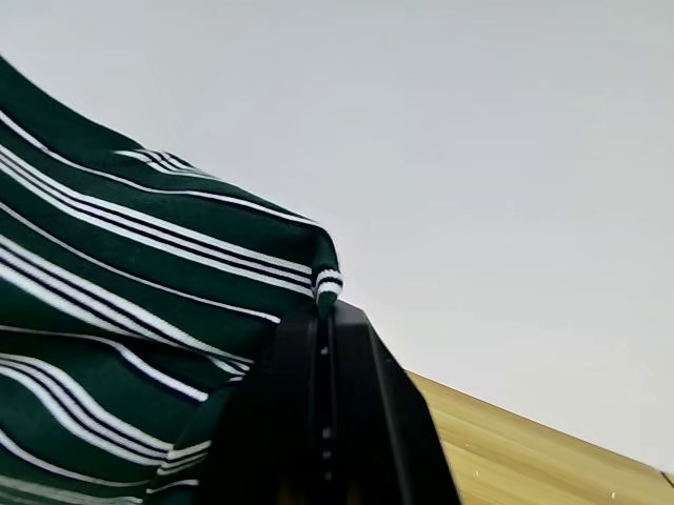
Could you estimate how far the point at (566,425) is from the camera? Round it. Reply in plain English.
Seen from the camera, the point at (566,425) lies at a depth of 54 cm.
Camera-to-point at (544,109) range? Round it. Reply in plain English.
The camera is separated from the point at (544,109) by 40 cm.
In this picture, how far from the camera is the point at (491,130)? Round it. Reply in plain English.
The camera sees the point at (491,130) at a depth of 42 cm.
